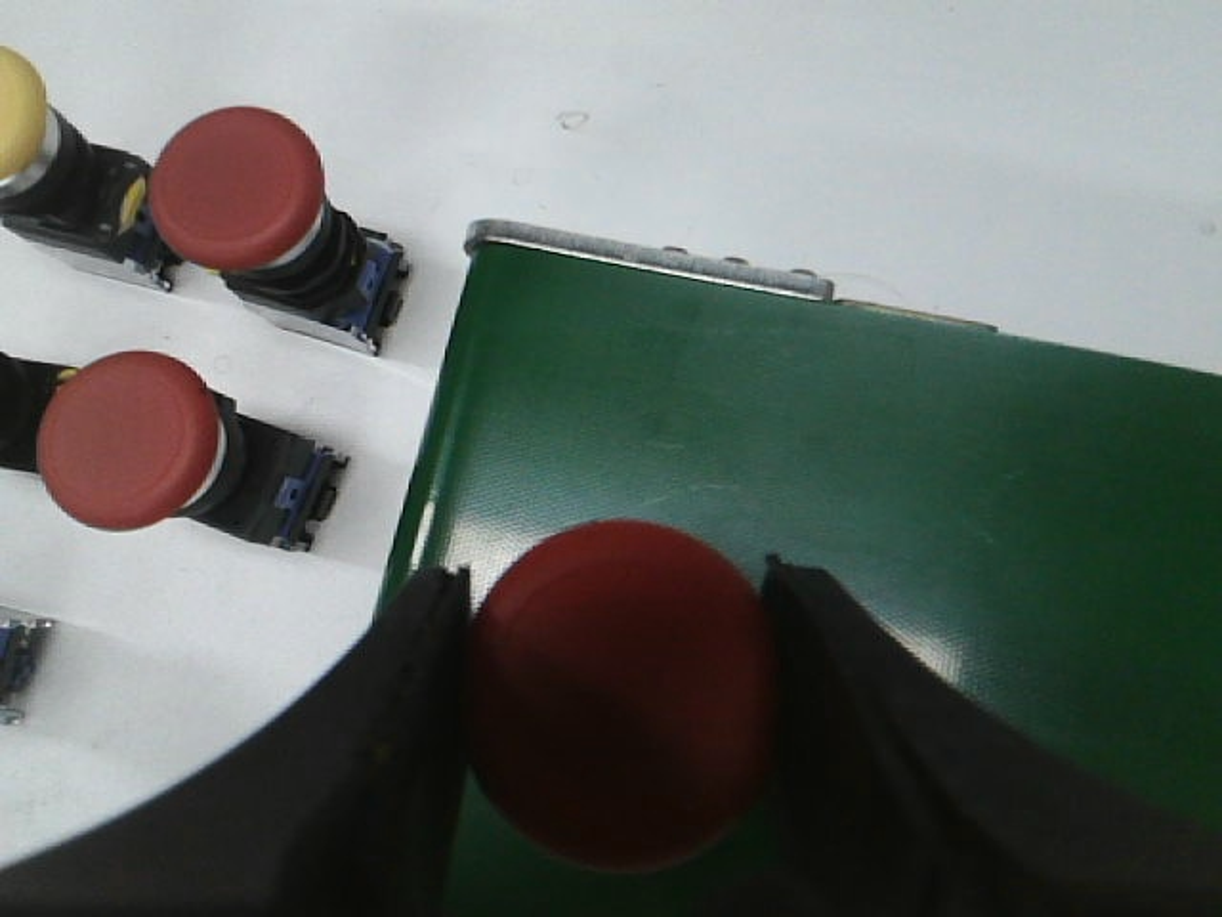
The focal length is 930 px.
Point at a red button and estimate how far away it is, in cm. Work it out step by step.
Location: (128, 434)
Edge pixels: (39, 440), (218, 440)
Span in the image = 218 − 39 = 179 px
Physical span ≈ 3.7 cm
Distance = focal length × physical span ÷ span in the image = 930 × 3.7 ÷ 179 = 19.2 cm
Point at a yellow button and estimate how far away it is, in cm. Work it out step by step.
Location: (23, 94)
Edge pixels: (22, 58), (22, 169)
Span in the image = 169 − 58 = 111 px
Physical span ≈ 2.6 cm
Distance = focal length × physical span ÷ span in the image = 930 × 2.6 ÷ 111 = 21.8 cm
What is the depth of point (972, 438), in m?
0.184
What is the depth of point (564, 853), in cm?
10.2
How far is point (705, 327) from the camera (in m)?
0.193
